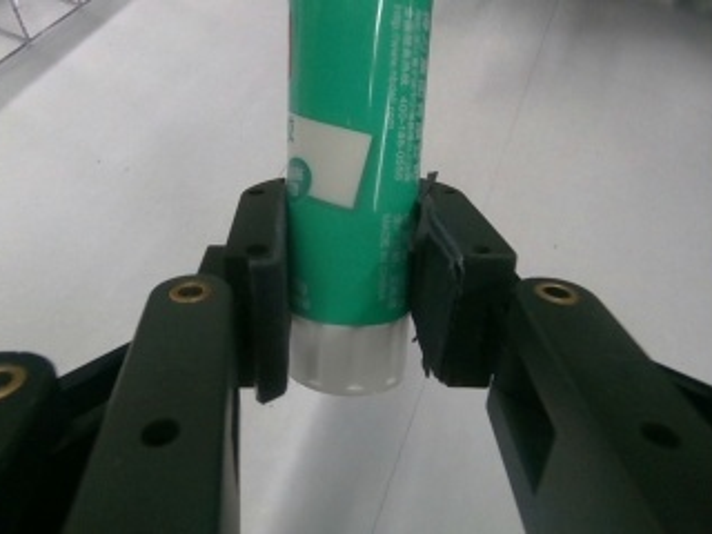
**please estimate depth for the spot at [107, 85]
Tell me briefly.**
Somewhere near 23.7 cm.

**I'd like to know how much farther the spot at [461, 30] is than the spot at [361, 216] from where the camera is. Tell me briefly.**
by 22.1 cm

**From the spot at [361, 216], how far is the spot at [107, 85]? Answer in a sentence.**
The distance is about 21.1 cm.

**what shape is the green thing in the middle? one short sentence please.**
it's a cylinder.

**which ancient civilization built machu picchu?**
the inca

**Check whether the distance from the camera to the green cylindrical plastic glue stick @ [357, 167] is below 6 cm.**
nope

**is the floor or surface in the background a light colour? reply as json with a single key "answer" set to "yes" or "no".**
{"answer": "yes"}

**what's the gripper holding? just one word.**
gluestick

